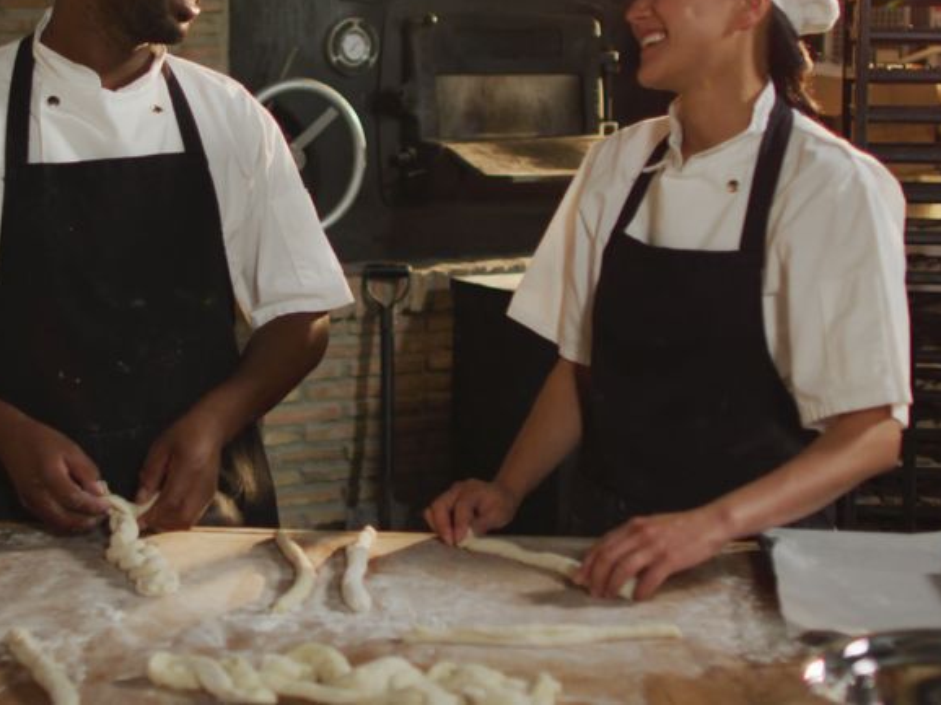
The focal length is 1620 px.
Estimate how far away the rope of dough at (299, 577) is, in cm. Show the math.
Edges: (283, 530), (280, 613)
Physical span ≈ 9.1 cm
Span in the image = √((283 - 280)² + (613 - 530)²) = 83 px
Distance = focal length × physical span / span in the image = 1620 × 9.1 / 83 = 177.6 cm
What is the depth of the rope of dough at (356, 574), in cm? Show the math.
Edges: (365, 526), (359, 613)
Physical span ≈ 9.6 cm
Span in the image = √((365 - 359)² + (613 - 526)²) = 87 px
Distance = focal length × physical span / span in the image = 1620 × 9.6 / 87 = 178.8 cm
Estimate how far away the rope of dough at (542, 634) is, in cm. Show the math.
Edges: (401, 634), (681, 634)
Physical span ≈ 28.3 cm
Span in the image = 681 - 401 = 280 px
Distance = focal length × physical span / span in the image = 1620 × 28.3 / 280 = 163.7 cm
